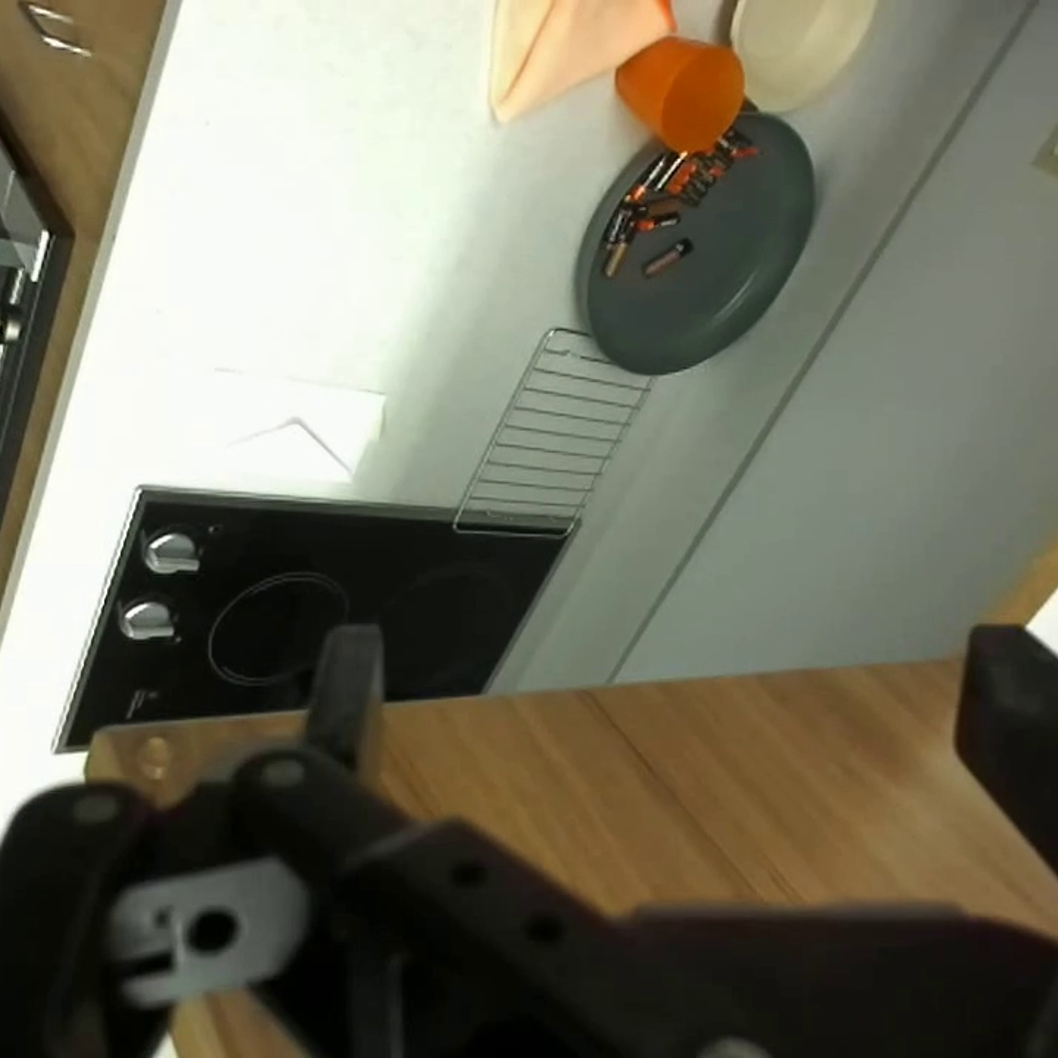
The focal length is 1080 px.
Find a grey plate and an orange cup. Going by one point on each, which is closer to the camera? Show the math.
Grey plate: at (667, 318), depth ≈ 100.0 cm
Orange cup: at (681, 78), depth ≈ 81.2 cm
Depths: 81.2 < 100.0
Answer: orange cup
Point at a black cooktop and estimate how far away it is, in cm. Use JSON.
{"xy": [250, 570], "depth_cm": 98.2}
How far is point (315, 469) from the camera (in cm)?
94.7
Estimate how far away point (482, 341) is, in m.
0.949
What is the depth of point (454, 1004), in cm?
8.6
